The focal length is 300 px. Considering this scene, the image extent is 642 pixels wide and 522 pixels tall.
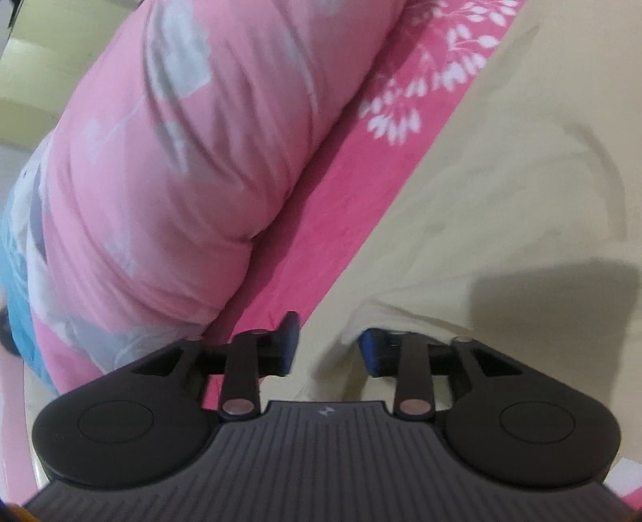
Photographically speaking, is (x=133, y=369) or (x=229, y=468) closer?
(x=229, y=468)

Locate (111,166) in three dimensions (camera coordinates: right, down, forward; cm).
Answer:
(-16.1, -7.6, 17.1)

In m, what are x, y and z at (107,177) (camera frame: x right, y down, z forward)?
(-0.165, -0.068, 0.173)

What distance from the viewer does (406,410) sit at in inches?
2.31

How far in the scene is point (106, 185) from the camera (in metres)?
0.17

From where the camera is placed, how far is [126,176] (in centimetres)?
16.8

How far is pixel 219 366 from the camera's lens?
88mm

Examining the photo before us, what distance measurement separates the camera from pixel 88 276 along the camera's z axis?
19.8 cm

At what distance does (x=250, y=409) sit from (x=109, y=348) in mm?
260

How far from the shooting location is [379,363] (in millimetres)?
96

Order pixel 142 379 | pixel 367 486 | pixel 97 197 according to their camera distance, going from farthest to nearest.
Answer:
pixel 97 197
pixel 142 379
pixel 367 486

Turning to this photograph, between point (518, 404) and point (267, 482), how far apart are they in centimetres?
5.6

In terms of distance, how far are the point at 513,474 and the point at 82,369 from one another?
0.38 metres

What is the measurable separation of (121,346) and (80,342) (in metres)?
0.06

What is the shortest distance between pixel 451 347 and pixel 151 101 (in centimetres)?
23.0

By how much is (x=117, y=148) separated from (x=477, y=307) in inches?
10.16

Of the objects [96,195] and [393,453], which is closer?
[393,453]

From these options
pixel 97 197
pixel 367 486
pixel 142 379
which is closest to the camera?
pixel 367 486

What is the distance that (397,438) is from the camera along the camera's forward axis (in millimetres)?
51

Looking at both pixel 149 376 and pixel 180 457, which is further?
pixel 149 376

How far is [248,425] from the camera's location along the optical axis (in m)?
0.05

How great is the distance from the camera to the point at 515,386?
0.197ft

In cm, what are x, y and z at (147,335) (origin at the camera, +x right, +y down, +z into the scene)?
(-15.6, 5.9, 22.2)
